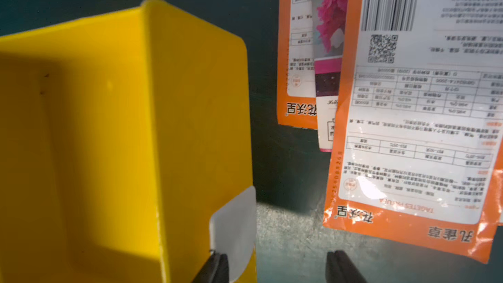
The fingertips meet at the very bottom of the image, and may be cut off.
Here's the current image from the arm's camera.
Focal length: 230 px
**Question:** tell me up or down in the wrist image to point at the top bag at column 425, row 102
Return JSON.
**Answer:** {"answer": "up"}

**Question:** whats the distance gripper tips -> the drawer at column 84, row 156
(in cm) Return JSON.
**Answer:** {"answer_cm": 19.0}

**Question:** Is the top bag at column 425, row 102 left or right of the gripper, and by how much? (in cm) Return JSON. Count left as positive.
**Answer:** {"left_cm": -10.0}

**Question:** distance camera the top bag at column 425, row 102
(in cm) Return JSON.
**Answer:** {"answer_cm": 16.0}

